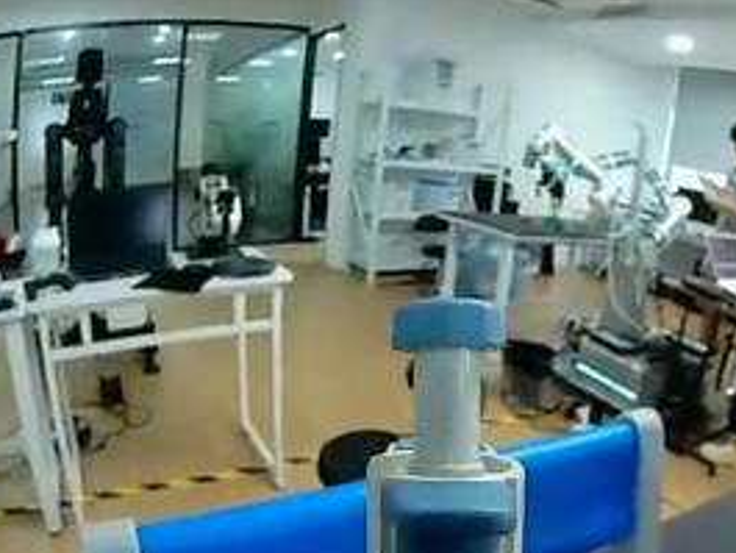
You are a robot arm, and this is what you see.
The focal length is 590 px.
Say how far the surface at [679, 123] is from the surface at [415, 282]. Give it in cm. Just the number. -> 357.4
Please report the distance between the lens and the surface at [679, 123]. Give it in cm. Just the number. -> 570.7
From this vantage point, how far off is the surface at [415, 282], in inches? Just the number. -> 189.6
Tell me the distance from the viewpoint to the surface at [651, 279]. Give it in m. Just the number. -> 2.821
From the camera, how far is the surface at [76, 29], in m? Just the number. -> 4.709
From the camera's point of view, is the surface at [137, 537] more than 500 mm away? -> no
